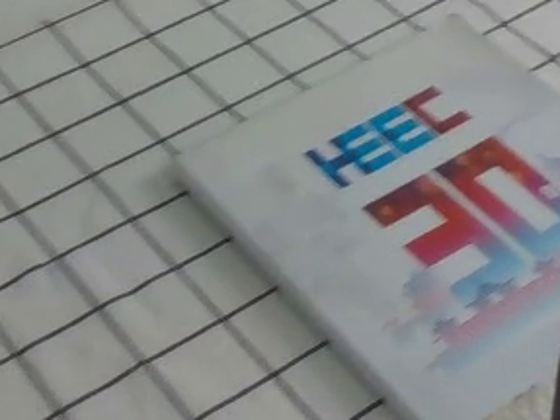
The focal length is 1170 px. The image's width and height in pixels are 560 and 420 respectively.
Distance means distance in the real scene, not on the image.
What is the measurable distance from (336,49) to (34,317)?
0.261 metres

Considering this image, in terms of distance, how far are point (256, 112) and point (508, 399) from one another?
0.723 ft

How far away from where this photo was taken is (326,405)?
22.81 inches

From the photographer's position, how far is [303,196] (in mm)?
646

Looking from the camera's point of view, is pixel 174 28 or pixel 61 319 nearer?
pixel 61 319

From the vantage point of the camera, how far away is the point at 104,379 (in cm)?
57.6

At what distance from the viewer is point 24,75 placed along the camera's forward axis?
0.700m

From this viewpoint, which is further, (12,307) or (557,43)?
(557,43)

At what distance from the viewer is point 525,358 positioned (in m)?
0.594

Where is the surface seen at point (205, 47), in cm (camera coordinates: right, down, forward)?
(-4.6, -10.1, 72.6)

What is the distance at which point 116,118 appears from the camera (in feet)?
2.245

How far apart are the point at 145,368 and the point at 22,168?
14.6 cm

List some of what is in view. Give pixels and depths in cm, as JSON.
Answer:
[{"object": "book", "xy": [480, 225], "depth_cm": 64.2}]

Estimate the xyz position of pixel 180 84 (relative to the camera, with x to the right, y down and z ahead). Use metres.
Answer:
(-0.060, -0.075, 0.705)

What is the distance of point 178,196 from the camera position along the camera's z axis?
65.2 centimetres

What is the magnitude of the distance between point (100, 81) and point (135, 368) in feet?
0.652

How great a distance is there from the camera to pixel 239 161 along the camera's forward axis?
65.8cm

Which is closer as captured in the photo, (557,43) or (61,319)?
(61,319)
